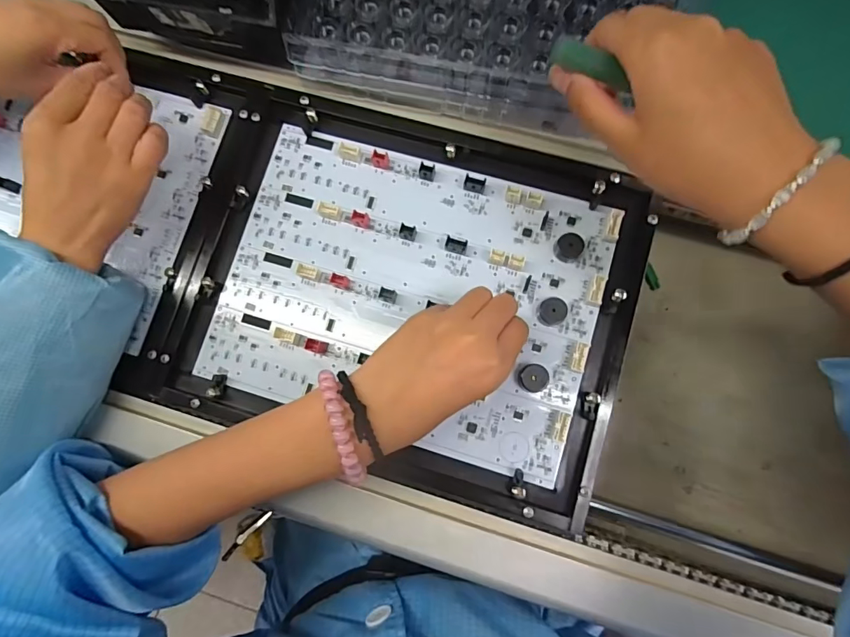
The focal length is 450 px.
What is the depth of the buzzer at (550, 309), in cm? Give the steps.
Endpoints: (536, 311), (568, 311)
Physical size ≈ 2.4 cm
Size in pixels = 568 - 536 = 32 px
Distance from the camera = focal length * physical size / size in pixels = 450 * 2.4 / 32 = 33.8 cm
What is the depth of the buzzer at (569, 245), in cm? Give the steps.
Endpoints: (553, 247), (585, 247)
Physical size ≈ 2.5 cm
Size in pixels = 585 - 553 = 32 px
Distance from the camera = focal length * physical size / size in pixels = 450 * 2.5 / 32 = 35.2 cm
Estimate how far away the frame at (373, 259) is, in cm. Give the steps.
Endpoints: (153, 110), (654, 234)
Physical size ≈ 40.6 cm
Size in pixels = sqrt((654 - 153)^2 + (234 - 110)^2) = 516 px
Distance from the camera = focal length * physical size / size in pixels = 450 * 40.6 / 516 = 35.4 cm
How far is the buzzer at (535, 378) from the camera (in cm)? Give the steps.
Endpoints: (517, 378), (549, 378)
Physical size ≈ 2.5 cm
Size in pixels = 549 - 517 = 32 px
Distance from the camera = focal length * physical size / size in pixels = 450 * 2.5 / 32 = 35.2 cm
